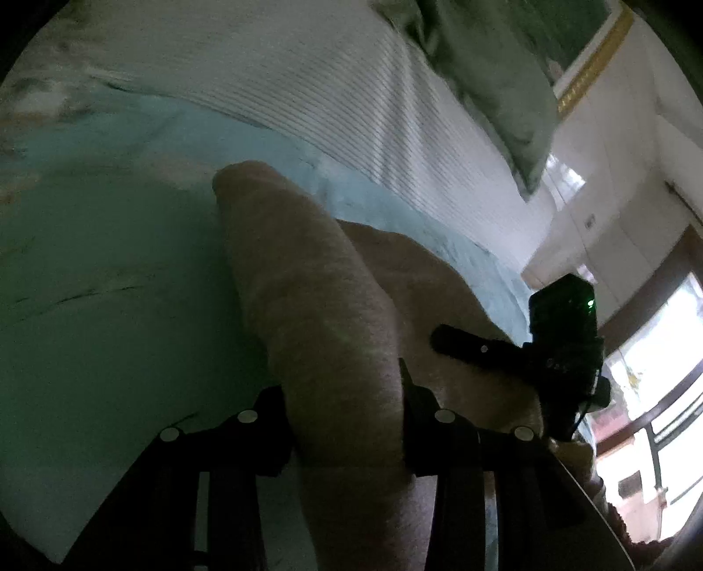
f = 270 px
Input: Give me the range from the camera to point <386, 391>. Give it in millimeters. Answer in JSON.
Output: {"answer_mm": 90}
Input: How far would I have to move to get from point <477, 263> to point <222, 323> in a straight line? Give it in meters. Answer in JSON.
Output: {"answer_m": 0.558}
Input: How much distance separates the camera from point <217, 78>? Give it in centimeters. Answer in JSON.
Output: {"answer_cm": 27.6}
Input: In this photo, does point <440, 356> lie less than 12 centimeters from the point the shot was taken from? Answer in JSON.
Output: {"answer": false}
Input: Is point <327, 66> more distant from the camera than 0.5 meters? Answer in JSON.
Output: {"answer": false}
